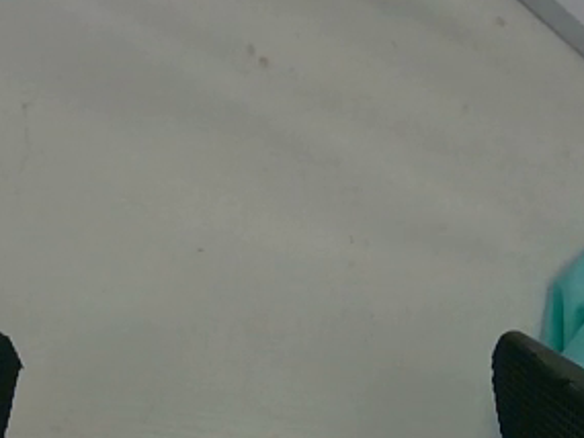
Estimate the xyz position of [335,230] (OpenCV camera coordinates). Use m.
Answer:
(0.025, 0.007, 0.459)

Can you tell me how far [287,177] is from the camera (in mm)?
466

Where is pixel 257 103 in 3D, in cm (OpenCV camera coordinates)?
(-2.1, -6.9, 48.2)

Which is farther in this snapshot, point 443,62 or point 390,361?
point 443,62

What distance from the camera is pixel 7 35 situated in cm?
45.7

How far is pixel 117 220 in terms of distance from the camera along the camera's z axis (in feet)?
1.40

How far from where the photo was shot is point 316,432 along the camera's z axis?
40.6cm

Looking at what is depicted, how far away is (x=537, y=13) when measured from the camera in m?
0.57

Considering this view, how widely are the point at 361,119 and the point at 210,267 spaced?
0.14 metres

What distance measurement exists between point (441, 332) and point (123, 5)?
27.0 centimetres

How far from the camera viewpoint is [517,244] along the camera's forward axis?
48.9 centimetres

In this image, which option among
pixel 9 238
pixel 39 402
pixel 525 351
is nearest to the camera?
pixel 525 351

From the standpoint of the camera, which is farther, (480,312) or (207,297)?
(480,312)

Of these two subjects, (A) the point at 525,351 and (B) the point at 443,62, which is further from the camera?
(B) the point at 443,62

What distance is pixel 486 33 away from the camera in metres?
0.56

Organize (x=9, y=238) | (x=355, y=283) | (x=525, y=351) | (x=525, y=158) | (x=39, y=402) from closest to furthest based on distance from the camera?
1. (x=525, y=351)
2. (x=39, y=402)
3. (x=9, y=238)
4. (x=355, y=283)
5. (x=525, y=158)

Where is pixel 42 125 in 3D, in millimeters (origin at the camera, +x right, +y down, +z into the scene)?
(-137, -51, 439)

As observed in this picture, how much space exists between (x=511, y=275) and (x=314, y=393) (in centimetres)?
14.7

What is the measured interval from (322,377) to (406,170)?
0.14 m

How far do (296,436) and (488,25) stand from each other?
0.32m

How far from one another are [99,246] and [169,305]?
4.8cm

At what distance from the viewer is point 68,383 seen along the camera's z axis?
384mm

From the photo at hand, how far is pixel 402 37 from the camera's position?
0.53 m
